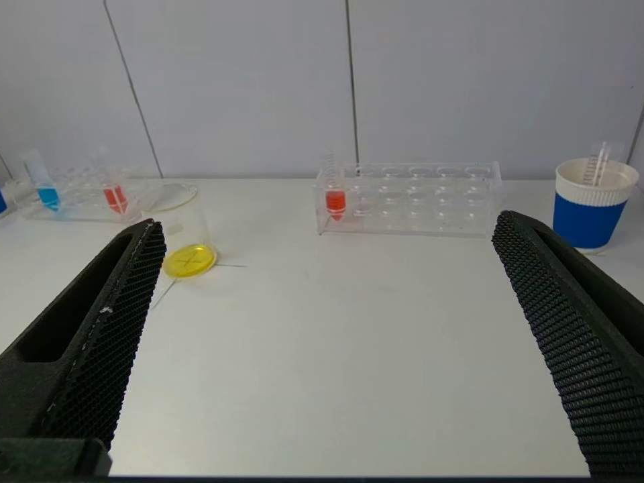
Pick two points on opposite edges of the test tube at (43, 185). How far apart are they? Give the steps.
Physical size ~ 11.0 cm
Edges: (28, 151), (55, 211)
Size in pixels = sqrt((55 - 28)**2 + (211 - 151)**2) = 66 px
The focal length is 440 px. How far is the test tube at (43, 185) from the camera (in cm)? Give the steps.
Distance = focal length * physical size / size in pixels = 440 * 11.0 / 66 = 73.3 cm
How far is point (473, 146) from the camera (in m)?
0.678
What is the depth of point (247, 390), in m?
0.411
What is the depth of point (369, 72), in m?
0.659
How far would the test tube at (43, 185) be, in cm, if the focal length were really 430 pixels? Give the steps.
Distance = focal length * physical size / size in pixels = 430 * 11.0 / 66 = 71.7 cm
